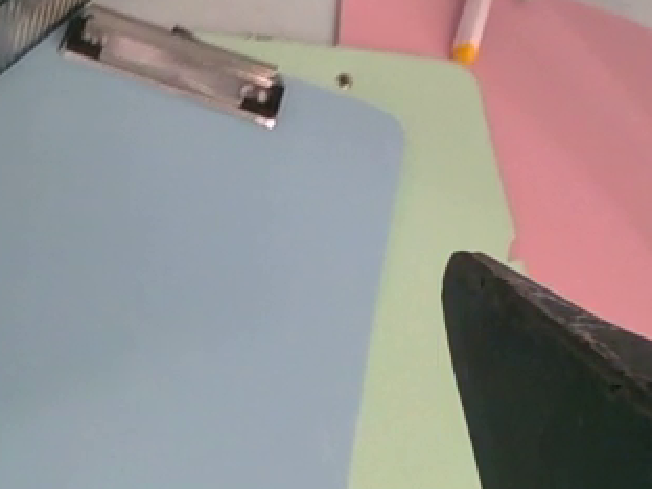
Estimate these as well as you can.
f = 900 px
Input: how far away is pixel (136,291) from the camera in this shot
Report lengths in cm. Roughly is fine. Number only.
Output: 34
Input: How much depth separates pixel (134,191) from pixel (638,5)? Report lengths in cm. Roughly is fine. Number only.
Output: 23
Input: Give me the depth of pixel (559,389). Report lengths in cm. Roughly is fine. Number only.
Output: 11
Input: From the camera, how far is pixel (245,38)? Report lengths in cm. Roughly is fine. Number only.
Output: 41
Input: Given pixel (103,368) and pixel (358,222), return the one closer to the camera.
Output: pixel (103,368)
Input: What's the 3D distance pixel (134,191) to pixel (559,389)? Report lengths in cm. Roughly is fine. Number only.
Output: 27
Input: Give an estimate of the distance between pixel (638,5) and pixel (136,291). Report lengths in cm. Roughly is fine. Number only.
Output: 40
